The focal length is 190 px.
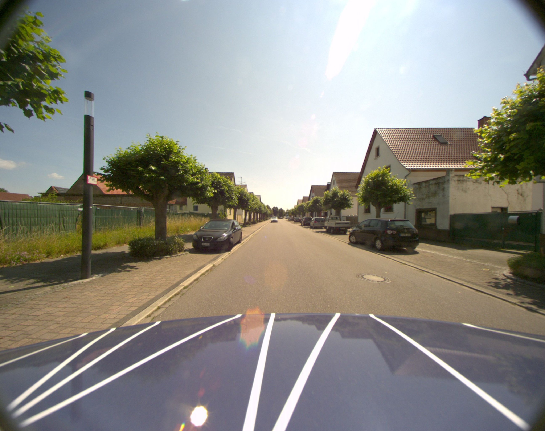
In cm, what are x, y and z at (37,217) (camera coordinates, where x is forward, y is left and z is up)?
(752, 929, 0)

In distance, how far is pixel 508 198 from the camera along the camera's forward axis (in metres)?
11.1

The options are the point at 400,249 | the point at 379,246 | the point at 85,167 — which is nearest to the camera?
the point at 85,167

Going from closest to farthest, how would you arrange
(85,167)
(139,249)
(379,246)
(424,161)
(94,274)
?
1. (85,167)
2. (94,274)
3. (139,249)
4. (379,246)
5. (424,161)

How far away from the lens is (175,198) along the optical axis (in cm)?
795

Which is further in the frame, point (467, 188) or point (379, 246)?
point (467, 188)

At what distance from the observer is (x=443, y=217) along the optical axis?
1169cm

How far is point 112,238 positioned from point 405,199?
16.3 metres

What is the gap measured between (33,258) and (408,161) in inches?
834

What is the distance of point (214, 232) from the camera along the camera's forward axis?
9032 millimetres

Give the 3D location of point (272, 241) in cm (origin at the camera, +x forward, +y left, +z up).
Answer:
(1313, 10, -162)

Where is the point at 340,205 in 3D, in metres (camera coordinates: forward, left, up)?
(20.89, -7.27, 1.34)

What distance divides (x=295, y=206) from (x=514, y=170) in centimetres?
5410

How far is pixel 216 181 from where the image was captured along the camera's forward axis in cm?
1333

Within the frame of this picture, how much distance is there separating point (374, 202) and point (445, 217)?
12.9 feet

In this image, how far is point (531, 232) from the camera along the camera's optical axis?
772 centimetres

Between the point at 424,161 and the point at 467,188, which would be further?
the point at 424,161

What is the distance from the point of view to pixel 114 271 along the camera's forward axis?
581 cm

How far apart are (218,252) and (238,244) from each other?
2.25 m

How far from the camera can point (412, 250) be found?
8920 millimetres

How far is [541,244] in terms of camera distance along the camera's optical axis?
7286 mm

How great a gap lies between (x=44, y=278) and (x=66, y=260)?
2320mm

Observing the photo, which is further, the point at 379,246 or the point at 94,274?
the point at 379,246
